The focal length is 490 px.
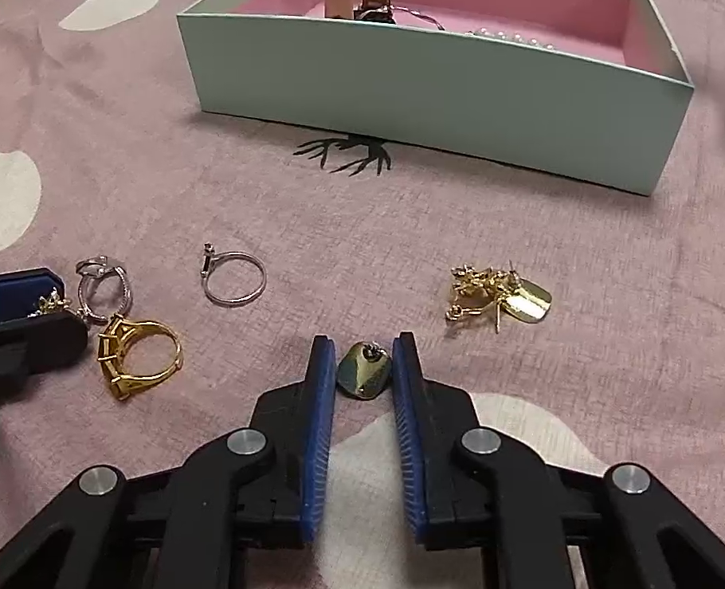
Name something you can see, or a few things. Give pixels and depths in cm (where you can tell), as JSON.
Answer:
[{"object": "pink spotted cloth", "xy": [647, 294], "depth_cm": 13.4}, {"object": "flat gold pendant", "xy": [364, 371], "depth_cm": 12.0}, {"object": "thin silver ring", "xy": [234, 280]}]

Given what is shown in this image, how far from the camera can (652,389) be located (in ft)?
0.373

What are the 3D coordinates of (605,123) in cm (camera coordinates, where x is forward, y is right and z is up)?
(14.3, 8.2, 5.5)

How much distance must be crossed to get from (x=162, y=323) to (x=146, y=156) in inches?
3.18

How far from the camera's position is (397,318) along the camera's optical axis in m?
0.135

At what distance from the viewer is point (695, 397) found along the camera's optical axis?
11.0 centimetres

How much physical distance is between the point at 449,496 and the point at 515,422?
4.3cm

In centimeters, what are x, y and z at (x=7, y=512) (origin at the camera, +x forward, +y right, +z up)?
(9.2, -9.0, -6.0)

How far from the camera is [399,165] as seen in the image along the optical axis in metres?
0.173

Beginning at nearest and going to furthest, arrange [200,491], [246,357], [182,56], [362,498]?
[200,491]
[362,498]
[246,357]
[182,56]

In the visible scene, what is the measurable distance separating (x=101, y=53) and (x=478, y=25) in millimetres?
218

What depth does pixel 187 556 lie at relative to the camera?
0.059 meters

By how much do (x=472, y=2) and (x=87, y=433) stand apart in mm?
291

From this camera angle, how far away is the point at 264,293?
0.462 feet

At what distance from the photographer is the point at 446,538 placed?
72mm

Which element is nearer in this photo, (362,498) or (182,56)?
(362,498)

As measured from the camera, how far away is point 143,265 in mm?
146

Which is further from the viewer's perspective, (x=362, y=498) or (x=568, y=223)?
(x=568, y=223)
